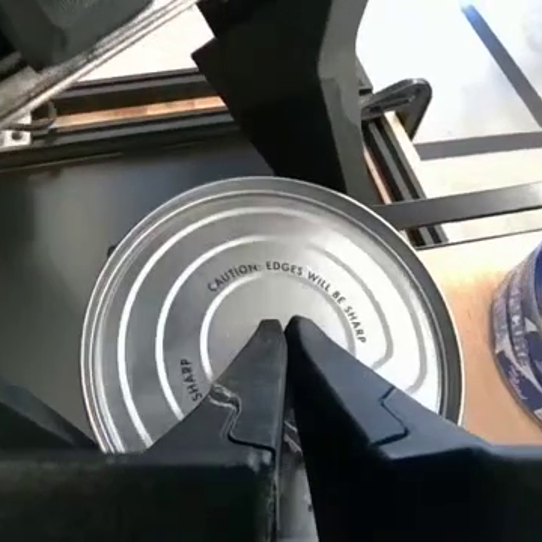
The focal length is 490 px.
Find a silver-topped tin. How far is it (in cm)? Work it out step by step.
Position in the image: (258, 249)
Edges: (84, 324), (438, 291)
Apparent span = √((438 − 84)² + (324 − 291)²) = 356 px
Physical span ≈ 8.6 cm
Depth = focal length × physical span / apparent span = 490 × 8.6 / 356 = 11.8 cm
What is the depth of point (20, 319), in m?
0.296
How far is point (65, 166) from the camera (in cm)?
34.4
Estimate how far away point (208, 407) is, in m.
0.069
